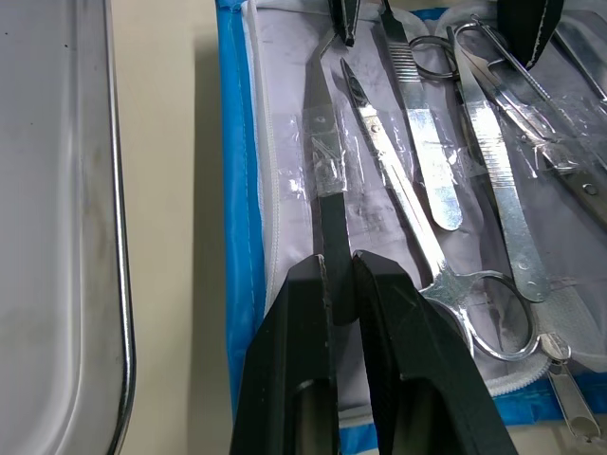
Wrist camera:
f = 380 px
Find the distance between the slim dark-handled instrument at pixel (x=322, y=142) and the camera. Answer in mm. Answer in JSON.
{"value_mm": 124}
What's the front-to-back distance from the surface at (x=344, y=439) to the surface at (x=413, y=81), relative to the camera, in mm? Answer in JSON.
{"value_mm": 54}
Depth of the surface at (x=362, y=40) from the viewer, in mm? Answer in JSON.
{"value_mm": 154}
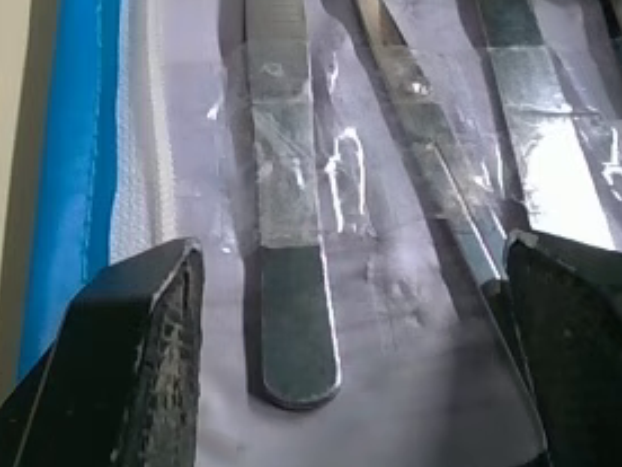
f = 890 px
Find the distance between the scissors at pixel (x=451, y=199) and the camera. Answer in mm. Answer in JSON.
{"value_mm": 121}
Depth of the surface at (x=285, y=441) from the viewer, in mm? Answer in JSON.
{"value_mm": 101}
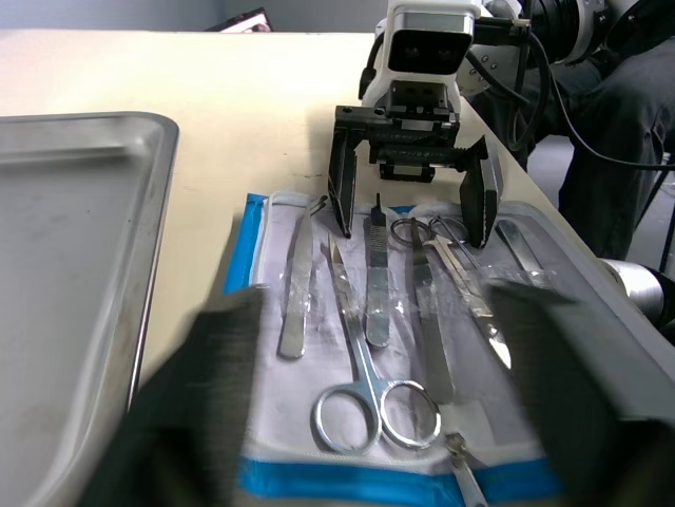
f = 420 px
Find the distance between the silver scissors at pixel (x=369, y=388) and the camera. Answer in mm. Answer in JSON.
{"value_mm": 150}
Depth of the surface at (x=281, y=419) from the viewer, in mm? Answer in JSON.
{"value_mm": 141}
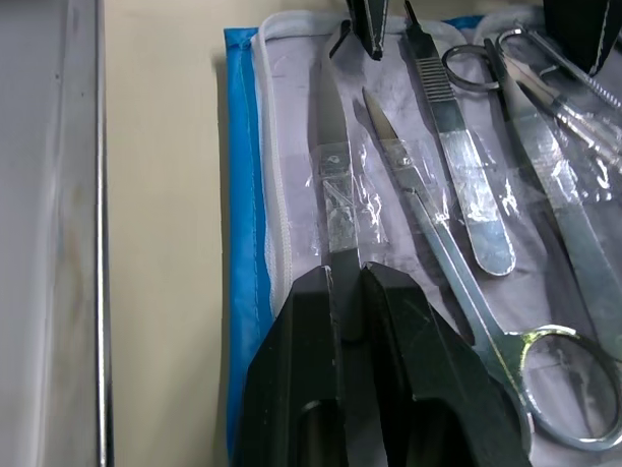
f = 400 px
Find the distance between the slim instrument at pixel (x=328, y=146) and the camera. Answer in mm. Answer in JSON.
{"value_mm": 125}
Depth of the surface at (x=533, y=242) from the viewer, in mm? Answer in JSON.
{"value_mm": 110}
